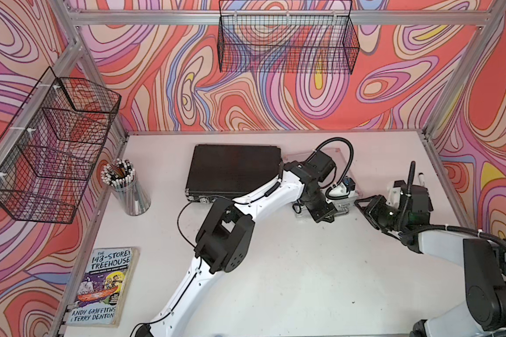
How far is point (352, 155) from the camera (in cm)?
85.1
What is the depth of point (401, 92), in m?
1.138
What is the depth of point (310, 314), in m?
0.823
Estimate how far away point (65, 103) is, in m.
0.883
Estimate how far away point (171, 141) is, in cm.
125.4
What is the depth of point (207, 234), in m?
0.626
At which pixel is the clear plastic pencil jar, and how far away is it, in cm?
(118, 173), 91.1 cm
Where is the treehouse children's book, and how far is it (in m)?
(107, 282), 0.839 m
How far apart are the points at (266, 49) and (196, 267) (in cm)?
69.2
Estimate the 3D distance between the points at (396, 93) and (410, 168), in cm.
47.8
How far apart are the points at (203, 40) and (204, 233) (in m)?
0.623
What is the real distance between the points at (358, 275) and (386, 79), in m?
0.657
